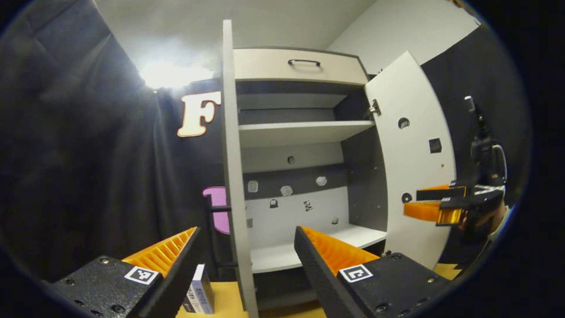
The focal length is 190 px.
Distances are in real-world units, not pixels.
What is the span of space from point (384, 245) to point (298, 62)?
2.064ft

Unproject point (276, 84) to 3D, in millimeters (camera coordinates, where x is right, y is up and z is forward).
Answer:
(-9, 213, 438)

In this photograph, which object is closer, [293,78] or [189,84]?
[293,78]

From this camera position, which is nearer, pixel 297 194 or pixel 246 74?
pixel 246 74

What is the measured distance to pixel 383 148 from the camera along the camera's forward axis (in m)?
0.442

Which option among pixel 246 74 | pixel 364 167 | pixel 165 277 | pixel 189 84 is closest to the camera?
pixel 165 277

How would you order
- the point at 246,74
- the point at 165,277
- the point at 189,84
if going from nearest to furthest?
the point at 165,277
the point at 246,74
the point at 189,84

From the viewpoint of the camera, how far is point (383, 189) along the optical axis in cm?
46.6

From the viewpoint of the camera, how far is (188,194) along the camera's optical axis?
661 mm

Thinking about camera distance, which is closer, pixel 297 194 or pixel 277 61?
pixel 277 61

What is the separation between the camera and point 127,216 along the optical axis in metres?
0.469

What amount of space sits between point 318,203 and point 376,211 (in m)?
0.214

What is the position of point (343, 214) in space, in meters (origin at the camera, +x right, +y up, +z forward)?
(0.234, -0.235, 0.650)

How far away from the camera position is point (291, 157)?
0.649 metres

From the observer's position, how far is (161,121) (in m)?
0.703

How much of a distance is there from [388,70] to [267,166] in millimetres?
494

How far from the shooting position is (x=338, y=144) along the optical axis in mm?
678

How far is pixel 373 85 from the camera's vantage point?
42.0cm

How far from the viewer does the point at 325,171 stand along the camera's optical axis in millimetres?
657

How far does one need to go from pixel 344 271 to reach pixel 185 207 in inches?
28.50

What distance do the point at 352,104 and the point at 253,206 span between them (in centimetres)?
49.2

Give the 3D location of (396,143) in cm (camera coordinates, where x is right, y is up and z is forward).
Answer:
(27.6, 3.4, 39.0)

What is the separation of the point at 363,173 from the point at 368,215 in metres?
0.157
